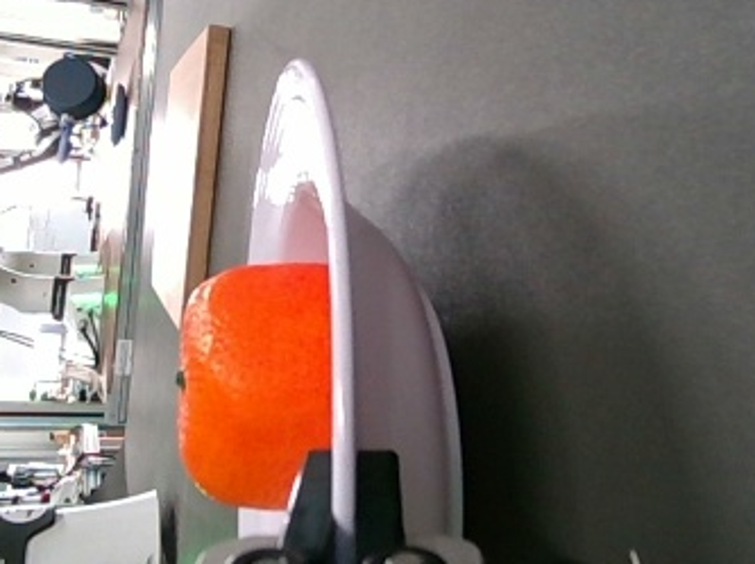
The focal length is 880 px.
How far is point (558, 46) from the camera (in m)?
0.195
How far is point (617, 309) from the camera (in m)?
0.165
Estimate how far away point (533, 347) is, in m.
0.193
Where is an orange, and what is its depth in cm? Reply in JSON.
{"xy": [255, 411], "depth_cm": 19.6}
